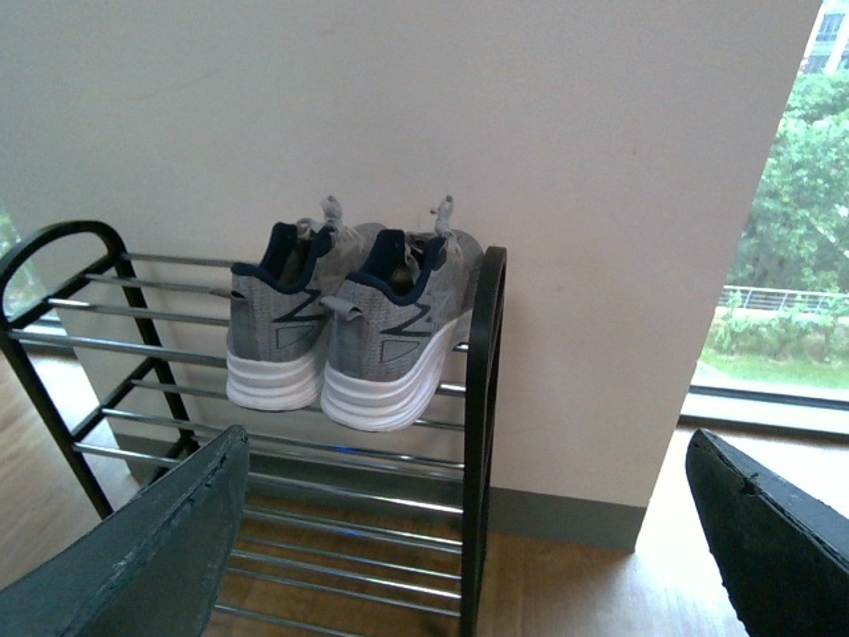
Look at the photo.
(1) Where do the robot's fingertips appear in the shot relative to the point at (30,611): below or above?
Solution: Above.
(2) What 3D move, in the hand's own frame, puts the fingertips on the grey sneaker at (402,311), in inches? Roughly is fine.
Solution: left by 1; down by 4; forward by 9
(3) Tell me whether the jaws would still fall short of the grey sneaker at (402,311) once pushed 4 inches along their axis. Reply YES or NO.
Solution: YES.
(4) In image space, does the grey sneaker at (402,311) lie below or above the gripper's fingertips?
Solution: Above.
